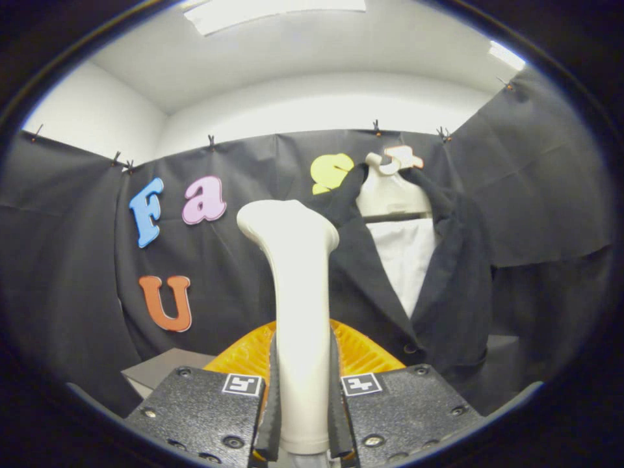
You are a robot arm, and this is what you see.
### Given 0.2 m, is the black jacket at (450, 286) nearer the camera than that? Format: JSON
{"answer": false}

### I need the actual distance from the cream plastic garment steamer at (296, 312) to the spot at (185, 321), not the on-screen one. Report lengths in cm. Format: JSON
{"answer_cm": 85.3}

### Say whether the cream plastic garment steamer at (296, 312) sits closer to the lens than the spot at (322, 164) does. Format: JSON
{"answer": true}

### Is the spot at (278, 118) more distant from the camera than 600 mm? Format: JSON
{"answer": true}

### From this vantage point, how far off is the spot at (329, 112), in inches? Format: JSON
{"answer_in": 39.3}

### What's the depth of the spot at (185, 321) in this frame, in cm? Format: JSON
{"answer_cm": 67.8}

